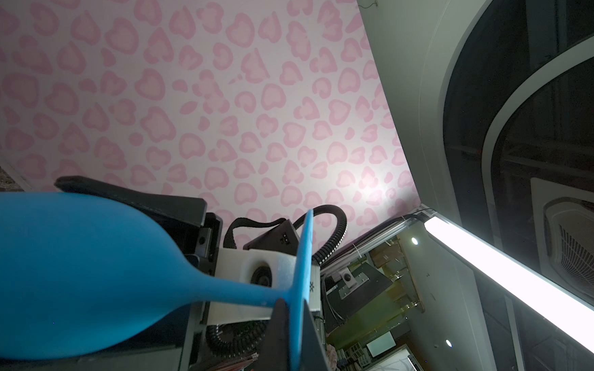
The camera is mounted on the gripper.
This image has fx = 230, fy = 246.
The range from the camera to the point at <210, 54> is 569mm.
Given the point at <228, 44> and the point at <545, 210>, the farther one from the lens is the point at <545, 210>.
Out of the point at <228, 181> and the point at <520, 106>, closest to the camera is the point at <228, 181>.
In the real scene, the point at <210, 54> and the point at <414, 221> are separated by 795mm, point to point.
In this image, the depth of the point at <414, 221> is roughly 806mm.
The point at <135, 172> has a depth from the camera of 619mm.
